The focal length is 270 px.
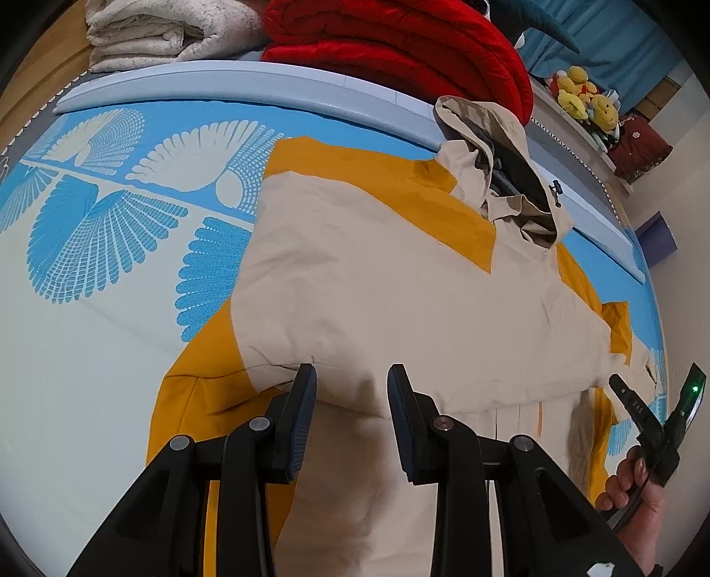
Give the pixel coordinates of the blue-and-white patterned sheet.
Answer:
(111, 231)

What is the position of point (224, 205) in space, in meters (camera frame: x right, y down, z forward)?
(-0.126, -0.095, 0.236)

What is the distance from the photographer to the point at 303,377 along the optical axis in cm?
10.8

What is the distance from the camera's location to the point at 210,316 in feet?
0.644

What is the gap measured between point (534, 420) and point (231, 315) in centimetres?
31.3

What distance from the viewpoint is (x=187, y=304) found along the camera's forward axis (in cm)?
19.3

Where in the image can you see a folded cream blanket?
(163,31)

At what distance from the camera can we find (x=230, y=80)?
0.944 ft

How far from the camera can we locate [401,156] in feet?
1.102

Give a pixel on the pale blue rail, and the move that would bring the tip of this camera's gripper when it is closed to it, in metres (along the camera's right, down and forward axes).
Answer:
(221, 84), offset (-0.202, -0.370, 0.155)

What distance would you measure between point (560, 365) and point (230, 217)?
42.1 cm

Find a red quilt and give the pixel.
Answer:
[399,48]

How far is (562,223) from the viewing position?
0.950 ft

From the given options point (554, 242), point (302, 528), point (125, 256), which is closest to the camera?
point (302, 528)

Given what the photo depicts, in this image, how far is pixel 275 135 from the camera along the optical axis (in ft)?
0.951

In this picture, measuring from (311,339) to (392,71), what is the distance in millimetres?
495

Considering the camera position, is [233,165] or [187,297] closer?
[187,297]

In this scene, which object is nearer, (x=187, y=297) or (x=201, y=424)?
(x=201, y=424)

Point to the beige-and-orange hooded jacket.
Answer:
(399,284)

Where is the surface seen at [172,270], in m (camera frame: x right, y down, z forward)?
(-0.156, -0.027, 0.199)

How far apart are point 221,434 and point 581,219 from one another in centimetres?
75.4

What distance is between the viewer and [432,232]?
0.245 metres
